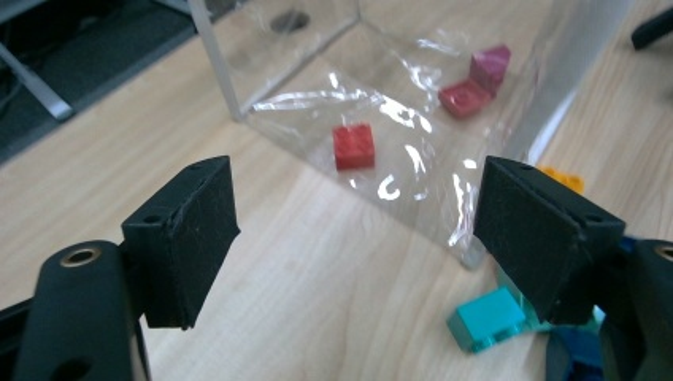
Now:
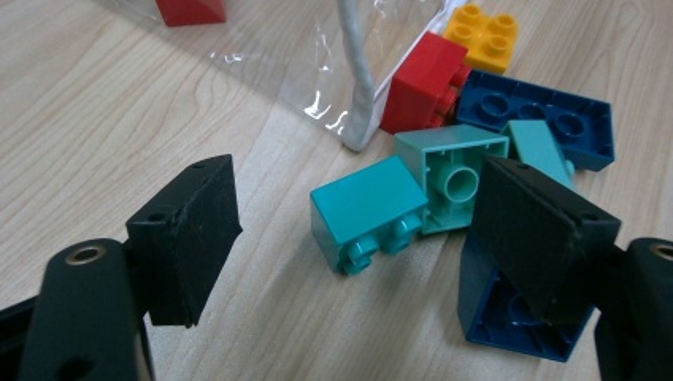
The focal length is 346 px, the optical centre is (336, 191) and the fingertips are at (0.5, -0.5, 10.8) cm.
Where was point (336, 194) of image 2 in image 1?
[471, 310]
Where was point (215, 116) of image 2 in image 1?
[376, 239]
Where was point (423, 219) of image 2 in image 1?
[520, 322]
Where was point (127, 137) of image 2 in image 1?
[325, 252]
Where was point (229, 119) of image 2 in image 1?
[385, 241]
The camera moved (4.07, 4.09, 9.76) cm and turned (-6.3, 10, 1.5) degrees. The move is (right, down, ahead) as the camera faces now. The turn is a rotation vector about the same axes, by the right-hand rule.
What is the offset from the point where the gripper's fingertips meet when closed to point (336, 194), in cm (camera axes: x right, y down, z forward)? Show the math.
Match in image 1: (471, 310)
Lens distortion: small
Corrected for the turn = (471, 310) rotated by (6.3, -10, -1.5) degrees = (405, 262)
Disparity in x = 405 − 336 = 69 px
Pixels from centre = 405 − 336 = 69 px
Depth = (focal length × move right − pixels from centre × move ahead) ÷ disparity = (346 × 4.07 − 69 × 9.76) ÷ 69 = (1408.22 − 673.44) ÷ 69 = 734.78 ÷ 69 = 10.6 cm
Right of the camera = (x − centre x) × depth ÷ focal length = (336 − 336) × 10.6 ÷ 346 = 0.0 cm
Down from the camera = (y − centre y) × depth ÷ focal length = (194 − 191) × 10.6 ÷ 346 = 0.1 cm
From the fingertips = (right, down, depth) − fingertips = (0.0, 0.1, 10.6) − (0.5, -0.5, 10.8) = (-0.5, 0.6, -0.2) cm
Is that point where the fingertips would close? yes
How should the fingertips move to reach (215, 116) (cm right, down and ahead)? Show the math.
Match in image 1: (376, 239)
Lens distortion: small
Corrected for the turn = (376, 239) rotated by (6.3, -10, -1.5) degrees = (316, 200)
Disparity in x = 316 − 215 = 101 px
Pixels from centre = 316 − 336 = -20 px
Depth = (focal length × move right − pixels from centre × move ahead) ÷ disparity = (346 × 4.07 − (-20) × 9.76) ÷ 101 = (1408.22 − (-195.2)) ÷ 101 = 1603.42 ÷ 101 = 15.9 cm
Right of the camera = (x − centre x) × depth ÷ focal length = (215 − 336) × 15.9 ÷ 346 = -5.6 cm
Down from the camera = (y − centre y) × depth ÷ focal length = (116 − 191) × 15.9 ÷ 346 = -3.4 cm
From the fingertips = (right, down, depth) − fingertips = (-5.6, -3.4, 15.9) − (0.5, -0.5, 10.8) = (-6.1, -2.9, 5.1) cm
Is that point where the fingertips would close? no
